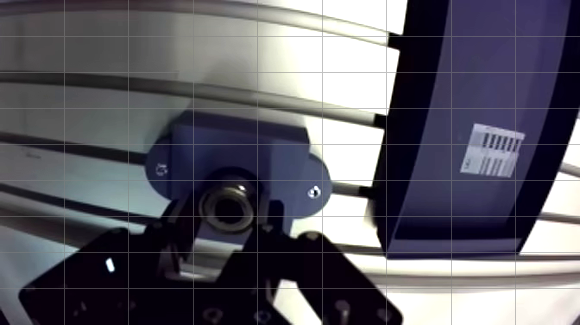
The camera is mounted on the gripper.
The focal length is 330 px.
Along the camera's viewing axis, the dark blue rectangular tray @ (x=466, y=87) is 17.9 centimeters out.
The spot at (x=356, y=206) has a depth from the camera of 22.2 centimeters.
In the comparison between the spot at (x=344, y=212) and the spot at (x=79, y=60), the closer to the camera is the spot at (x=79, y=60).
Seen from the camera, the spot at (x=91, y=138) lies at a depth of 19.5 centimeters.
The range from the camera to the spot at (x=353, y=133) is 19.9 centimeters.
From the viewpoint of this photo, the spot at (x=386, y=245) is 20.3 centimeters away.
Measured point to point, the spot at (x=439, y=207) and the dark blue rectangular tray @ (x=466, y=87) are 8.6 centimeters apart.
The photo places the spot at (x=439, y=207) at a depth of 21.7 centimeters.
